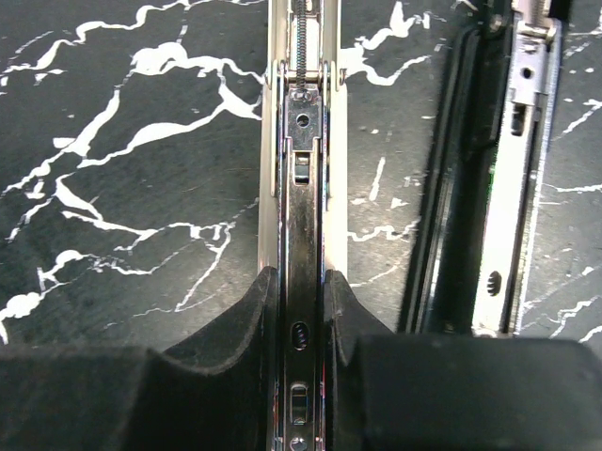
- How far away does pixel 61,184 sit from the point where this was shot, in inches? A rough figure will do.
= 6
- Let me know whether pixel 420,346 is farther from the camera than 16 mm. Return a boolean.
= True
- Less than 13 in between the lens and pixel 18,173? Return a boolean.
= True
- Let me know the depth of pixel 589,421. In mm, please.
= 29
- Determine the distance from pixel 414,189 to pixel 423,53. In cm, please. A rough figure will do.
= 5
